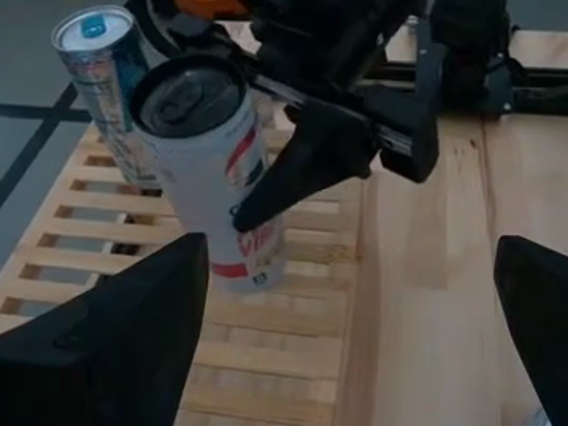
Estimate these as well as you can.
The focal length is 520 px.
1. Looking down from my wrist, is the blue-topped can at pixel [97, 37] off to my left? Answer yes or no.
yes
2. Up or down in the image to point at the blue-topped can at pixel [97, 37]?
up
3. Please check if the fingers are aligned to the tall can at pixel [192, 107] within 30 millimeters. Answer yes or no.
no
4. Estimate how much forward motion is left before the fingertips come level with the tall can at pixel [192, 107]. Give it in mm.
125
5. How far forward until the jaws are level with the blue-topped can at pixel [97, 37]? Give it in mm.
234
